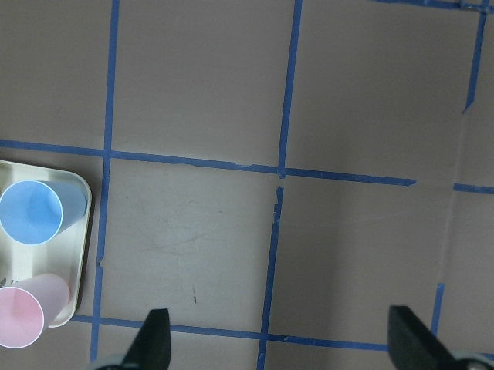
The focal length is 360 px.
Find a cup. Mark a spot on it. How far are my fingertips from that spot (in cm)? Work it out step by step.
Where the fingertips would meet: pixel (276, 314), depth ≈ 16.0 cm
Cup: pixel (43, 298), depth ≈ 44.1 cm
Ahead = object depth − fingertip depth = 44.1 − 16.0 = 28.1 cm
Right of the fingertips ≈ -26.6 cm
Down from the fingertips ≈ 8.1 cm
Distance = √(ahead² + right² + down²) = √(28.1² + (-26.6)² + 8.1²) = 39.5 cm
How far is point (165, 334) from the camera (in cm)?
13.9
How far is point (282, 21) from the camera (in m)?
0.473
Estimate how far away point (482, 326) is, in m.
0.511
